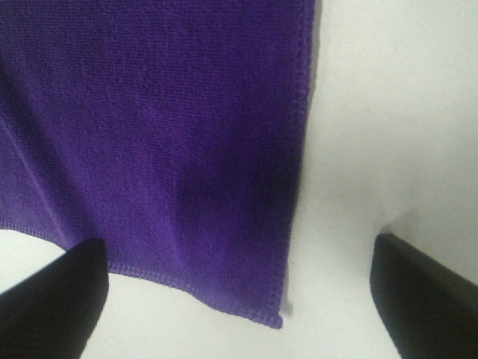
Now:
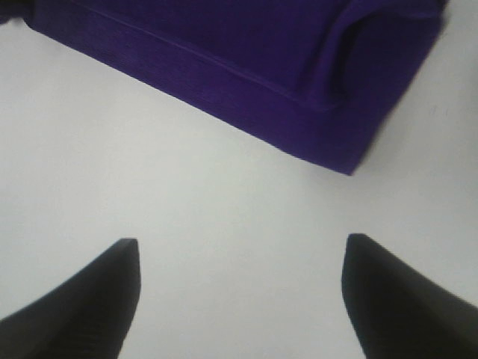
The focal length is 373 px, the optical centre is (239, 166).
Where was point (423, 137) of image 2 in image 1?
out of view
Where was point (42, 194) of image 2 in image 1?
out of view
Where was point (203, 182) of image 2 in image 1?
out of view
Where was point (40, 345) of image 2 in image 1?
on the gripper
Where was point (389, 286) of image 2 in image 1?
on the gripper
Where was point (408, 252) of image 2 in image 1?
out of view
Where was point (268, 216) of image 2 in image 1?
out of view
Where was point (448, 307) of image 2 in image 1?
on the gripper
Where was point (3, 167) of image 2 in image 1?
out of view
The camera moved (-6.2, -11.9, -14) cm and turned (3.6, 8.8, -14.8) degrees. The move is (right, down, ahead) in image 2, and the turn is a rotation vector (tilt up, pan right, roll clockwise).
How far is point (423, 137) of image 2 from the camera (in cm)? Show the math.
Match in image 1: out of view, so can't triangulate
Depth by eye ≈ 22.7 cm
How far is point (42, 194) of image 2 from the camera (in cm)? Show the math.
Match in image 1: out of view, so can't triangulate
Depth by eye ≈ 33.4 cm
